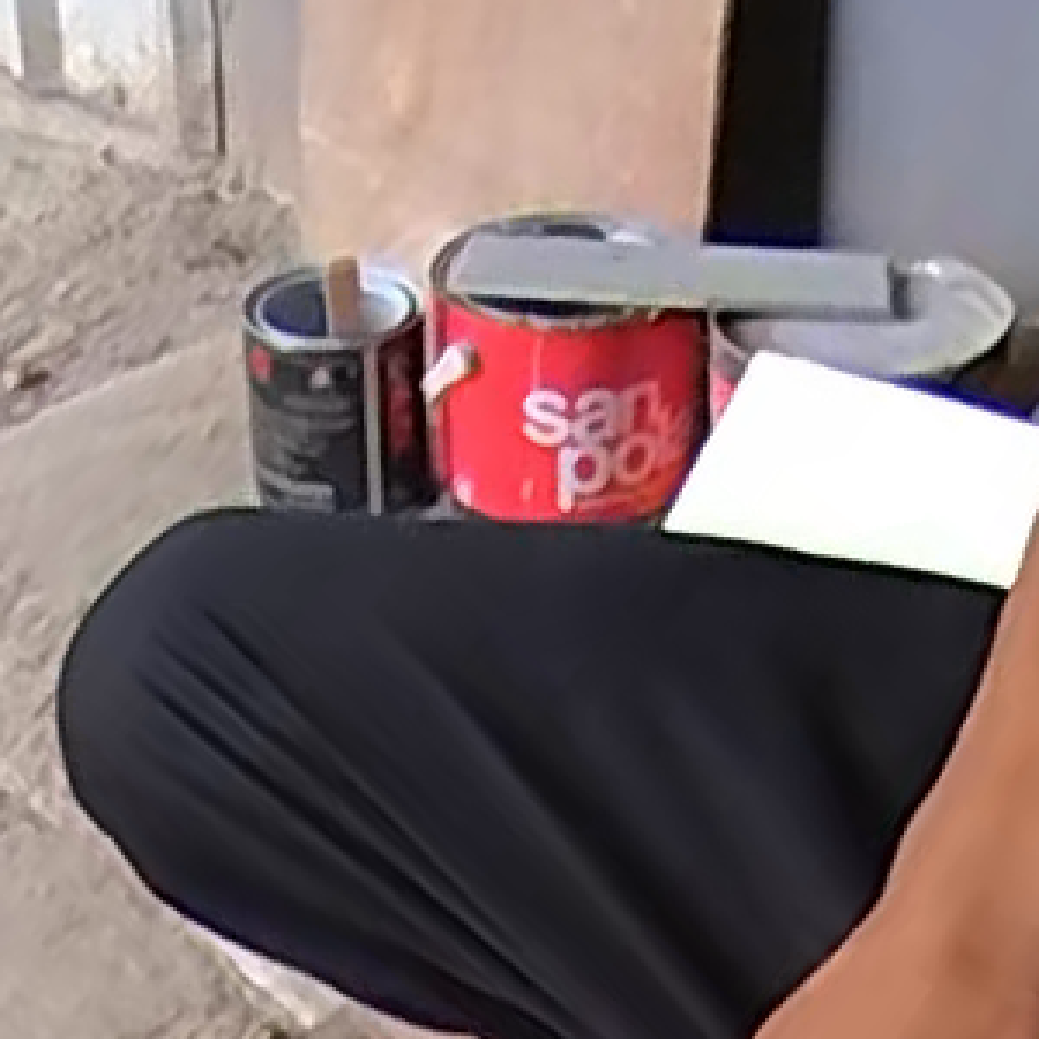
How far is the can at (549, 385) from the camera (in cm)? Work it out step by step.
Endpoints: (570, 211), (570, 521)
Actual size ≈ 18.0 cm
Apparent size = 521 − 211 = 310 px
Focal length ≈ 1950 px
Distance = focal length × actual size / apparent size = 1950 × 18.0 / 310 = 113.2 cm
